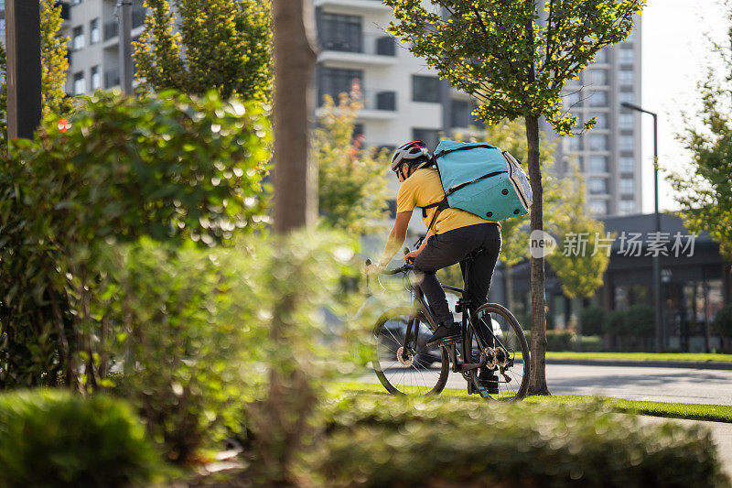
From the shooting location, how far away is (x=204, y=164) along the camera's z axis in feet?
12.5

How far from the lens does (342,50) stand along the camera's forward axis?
48156 millimetres

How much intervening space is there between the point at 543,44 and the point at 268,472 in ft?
23.9

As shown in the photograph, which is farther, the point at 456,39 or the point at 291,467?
the point at 456,39

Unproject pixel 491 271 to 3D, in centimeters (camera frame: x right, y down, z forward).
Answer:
(92, 20, 671)

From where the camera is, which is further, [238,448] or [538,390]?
[538,390]

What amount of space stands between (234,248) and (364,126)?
44746mm

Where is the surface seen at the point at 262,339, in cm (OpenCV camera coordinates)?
(-37, 34, 325)

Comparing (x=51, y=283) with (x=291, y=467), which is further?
(x=51, y=283)

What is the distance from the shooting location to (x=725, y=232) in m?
22.3

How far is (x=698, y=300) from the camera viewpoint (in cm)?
3516

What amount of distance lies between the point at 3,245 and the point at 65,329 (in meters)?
0.53

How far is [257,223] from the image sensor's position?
4.29m

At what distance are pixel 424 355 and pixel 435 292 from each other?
2.70ft

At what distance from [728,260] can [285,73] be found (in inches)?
1089

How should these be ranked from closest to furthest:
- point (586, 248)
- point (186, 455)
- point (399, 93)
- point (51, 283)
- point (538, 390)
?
point (186, 455)
point (51, 283)
point (538, 390)
point (586, 248)
point (399, 93)

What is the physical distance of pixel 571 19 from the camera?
9562 mm

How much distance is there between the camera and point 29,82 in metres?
7.21

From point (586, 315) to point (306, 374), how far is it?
114 ft

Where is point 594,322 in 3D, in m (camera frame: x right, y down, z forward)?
(9.07, 3.13, 36.31)

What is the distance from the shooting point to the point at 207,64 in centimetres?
1439

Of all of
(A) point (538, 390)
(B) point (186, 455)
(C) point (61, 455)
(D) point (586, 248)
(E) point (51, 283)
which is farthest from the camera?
(D) point (586, 248)

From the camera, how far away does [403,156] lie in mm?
6781
